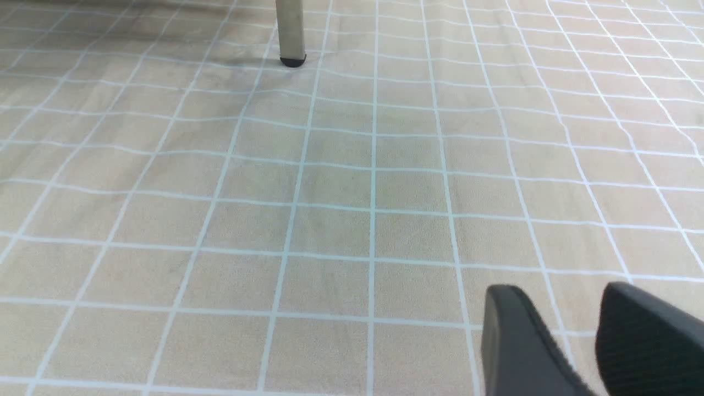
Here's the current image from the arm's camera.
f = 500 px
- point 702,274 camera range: 11.3 inches
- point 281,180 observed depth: 12.8 inches
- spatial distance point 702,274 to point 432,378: 6.9 inches
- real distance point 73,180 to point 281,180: 5.1 inches
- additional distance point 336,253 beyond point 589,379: 1.8 inches
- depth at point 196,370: 9.1 inches
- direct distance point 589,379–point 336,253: 5.6 inches
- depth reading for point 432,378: 9.2 inches
